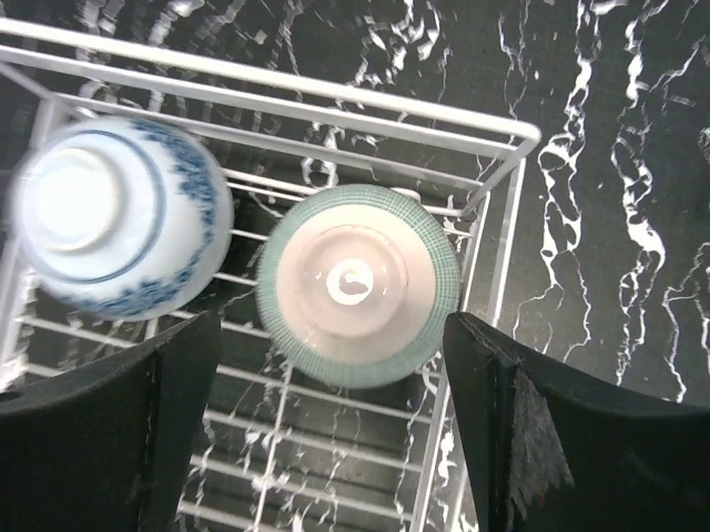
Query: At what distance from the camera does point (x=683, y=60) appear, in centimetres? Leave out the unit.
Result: 28.7
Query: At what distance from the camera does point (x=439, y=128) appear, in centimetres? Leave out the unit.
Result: 29.4
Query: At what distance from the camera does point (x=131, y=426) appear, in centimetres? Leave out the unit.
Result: 8.9
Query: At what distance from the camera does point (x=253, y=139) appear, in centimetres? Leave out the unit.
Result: 24.5
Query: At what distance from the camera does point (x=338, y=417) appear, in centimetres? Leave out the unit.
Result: 28.6
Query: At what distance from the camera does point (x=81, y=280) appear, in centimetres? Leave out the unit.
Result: 20.9
